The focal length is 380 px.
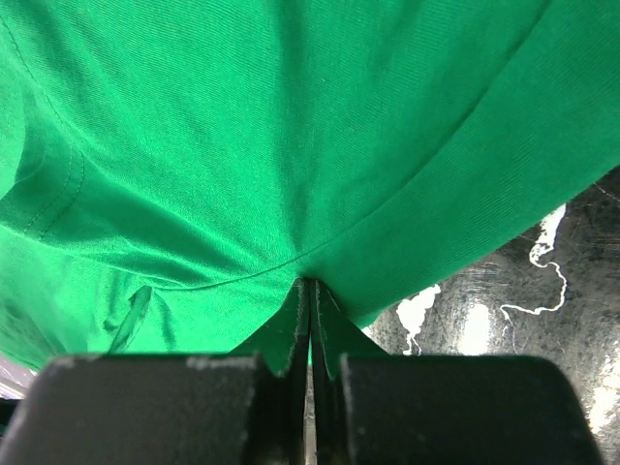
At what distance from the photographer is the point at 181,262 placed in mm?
169

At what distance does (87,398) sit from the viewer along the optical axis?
32mm

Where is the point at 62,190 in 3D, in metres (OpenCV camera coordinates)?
(-0.118, -0.022, 0.177)

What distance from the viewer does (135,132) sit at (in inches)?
5.72

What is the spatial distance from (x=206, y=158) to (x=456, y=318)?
10.9 cm

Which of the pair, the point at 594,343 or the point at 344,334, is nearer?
the point at 344,334

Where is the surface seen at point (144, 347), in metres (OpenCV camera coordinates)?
(-0.103, 0.067, 0.229)

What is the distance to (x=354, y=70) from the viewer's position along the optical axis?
0.106 metres

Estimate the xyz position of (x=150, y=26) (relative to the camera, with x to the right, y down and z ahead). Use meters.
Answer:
(-0.051, -0.065, 0.116)

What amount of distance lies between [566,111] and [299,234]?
3.52 inches

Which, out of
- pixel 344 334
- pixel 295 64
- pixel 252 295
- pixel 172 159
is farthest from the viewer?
pixel 252 295

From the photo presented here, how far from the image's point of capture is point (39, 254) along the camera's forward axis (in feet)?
0.772

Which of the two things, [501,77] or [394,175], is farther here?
[394,175]

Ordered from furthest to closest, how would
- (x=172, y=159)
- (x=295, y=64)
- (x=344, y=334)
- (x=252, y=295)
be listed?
(x=252, y=295) → (x=172, y=159) → (x=295, y=64) → (x=344, y=334)

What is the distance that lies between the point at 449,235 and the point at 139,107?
11.7 centimetres

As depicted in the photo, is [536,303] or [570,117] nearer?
[570,117]

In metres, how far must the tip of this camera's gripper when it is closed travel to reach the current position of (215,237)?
0.045

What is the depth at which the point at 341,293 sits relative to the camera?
14.6cm

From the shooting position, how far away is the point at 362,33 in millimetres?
99

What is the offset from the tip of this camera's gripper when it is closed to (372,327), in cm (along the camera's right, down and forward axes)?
(2.7, 1.9, 1.2)

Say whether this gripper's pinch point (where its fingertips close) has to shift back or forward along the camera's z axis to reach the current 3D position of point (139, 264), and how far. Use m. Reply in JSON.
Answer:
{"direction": "forward", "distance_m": 0.028}

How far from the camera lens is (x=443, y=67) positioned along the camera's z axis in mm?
99

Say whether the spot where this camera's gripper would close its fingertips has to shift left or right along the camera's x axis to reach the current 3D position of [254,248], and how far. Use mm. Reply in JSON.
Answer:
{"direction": "left", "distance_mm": 22}

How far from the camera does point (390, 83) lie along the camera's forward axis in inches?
4.14

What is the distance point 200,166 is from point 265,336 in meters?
0.080

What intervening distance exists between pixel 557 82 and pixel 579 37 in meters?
0.011

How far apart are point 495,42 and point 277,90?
61 mm
